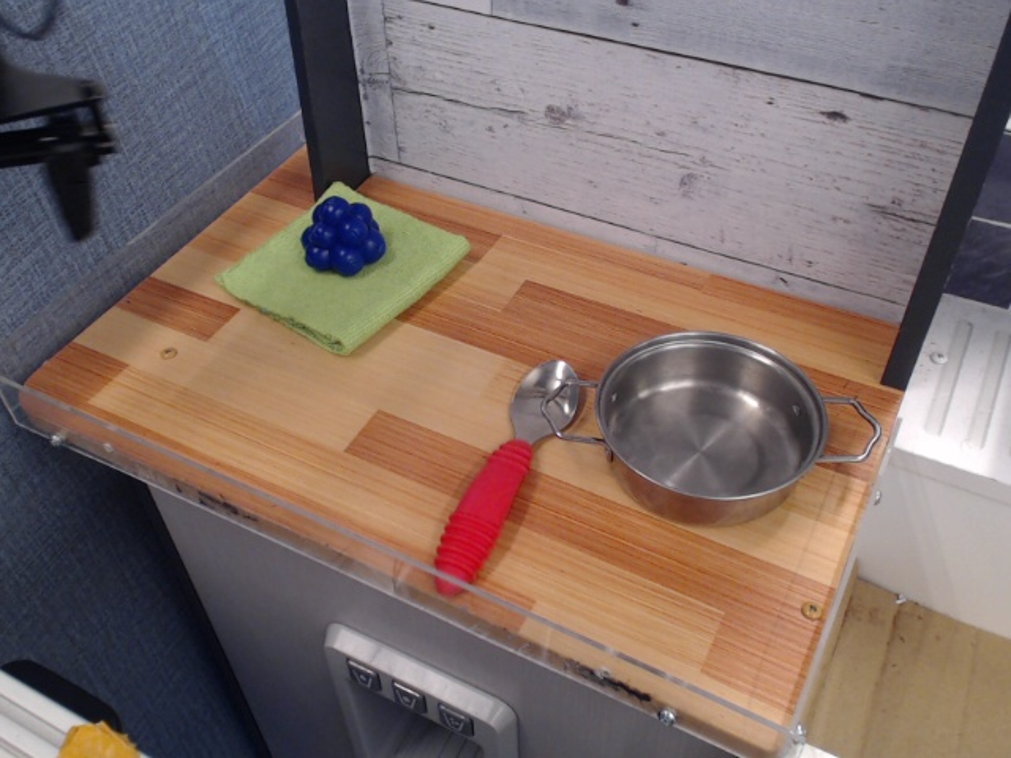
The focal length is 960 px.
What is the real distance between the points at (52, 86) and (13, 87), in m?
0.014
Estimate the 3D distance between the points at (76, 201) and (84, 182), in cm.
1.1
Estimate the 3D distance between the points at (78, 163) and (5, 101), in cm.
3.3
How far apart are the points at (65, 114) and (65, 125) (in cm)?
0.7
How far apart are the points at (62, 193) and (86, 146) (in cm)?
2.2
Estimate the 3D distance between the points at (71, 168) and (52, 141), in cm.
1.2
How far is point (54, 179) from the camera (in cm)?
38.2
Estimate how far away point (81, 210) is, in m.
0.399
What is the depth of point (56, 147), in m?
0.373
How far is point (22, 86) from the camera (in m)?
0.371
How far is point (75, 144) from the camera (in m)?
0.375
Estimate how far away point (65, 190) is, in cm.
38.8
